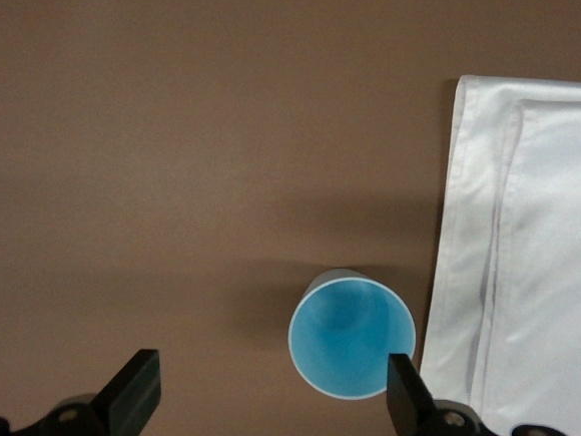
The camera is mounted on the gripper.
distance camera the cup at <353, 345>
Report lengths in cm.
Close to 29.3 cm.
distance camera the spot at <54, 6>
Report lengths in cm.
Close to 30.9 cm.
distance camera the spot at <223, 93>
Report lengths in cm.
Close to 30.8 cm.
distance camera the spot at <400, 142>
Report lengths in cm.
Close to 30.5 cm.
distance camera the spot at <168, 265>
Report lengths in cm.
Close to 31.7 cm.
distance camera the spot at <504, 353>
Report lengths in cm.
Close to 30.8 cm.
